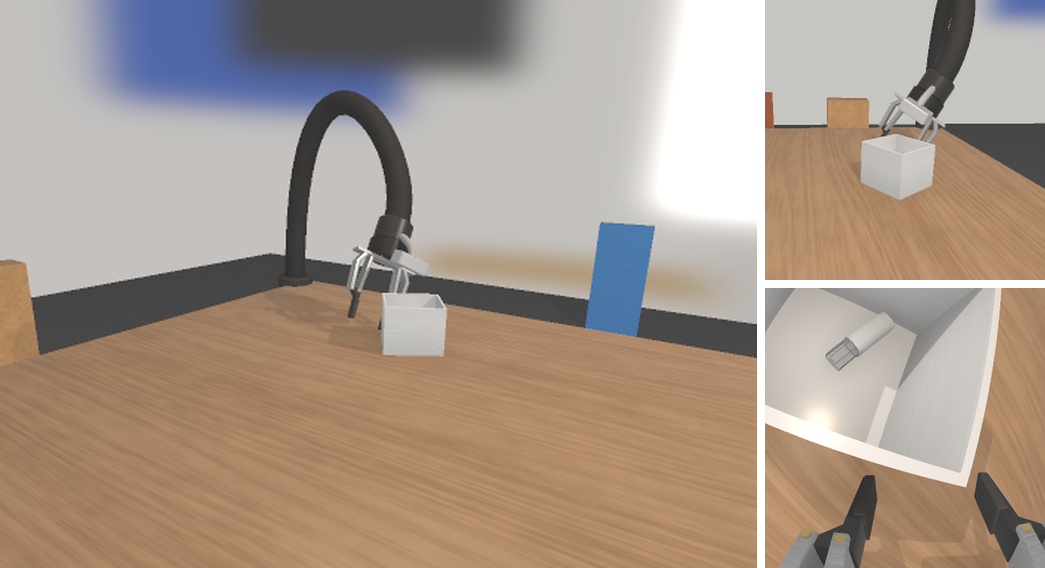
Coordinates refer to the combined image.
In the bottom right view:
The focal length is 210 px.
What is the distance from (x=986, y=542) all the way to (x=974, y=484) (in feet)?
0.22

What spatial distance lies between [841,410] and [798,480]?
0.05m

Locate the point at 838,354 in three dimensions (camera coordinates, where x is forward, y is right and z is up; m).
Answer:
(0.104, -0.036, 0.040)

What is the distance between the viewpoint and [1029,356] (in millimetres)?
205

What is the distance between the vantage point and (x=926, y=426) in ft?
0.26

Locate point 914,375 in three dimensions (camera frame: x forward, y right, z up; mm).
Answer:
(112, 5, 29)

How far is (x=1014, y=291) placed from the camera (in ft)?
0.68

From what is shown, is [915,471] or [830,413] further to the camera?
[830,413]

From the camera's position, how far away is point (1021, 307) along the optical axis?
0.21 metres

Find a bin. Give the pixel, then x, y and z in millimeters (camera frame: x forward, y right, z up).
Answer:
(815, 309), at (109, -58, 75)

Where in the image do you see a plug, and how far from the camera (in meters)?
(860, 340), 0.107 meters

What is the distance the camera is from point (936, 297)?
97mm

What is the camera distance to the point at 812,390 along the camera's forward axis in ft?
0.36

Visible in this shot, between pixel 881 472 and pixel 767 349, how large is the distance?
0.343 ft

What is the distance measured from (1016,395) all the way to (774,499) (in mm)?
223

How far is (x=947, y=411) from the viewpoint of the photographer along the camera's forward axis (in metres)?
0.07

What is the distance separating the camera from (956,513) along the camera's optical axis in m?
0.15
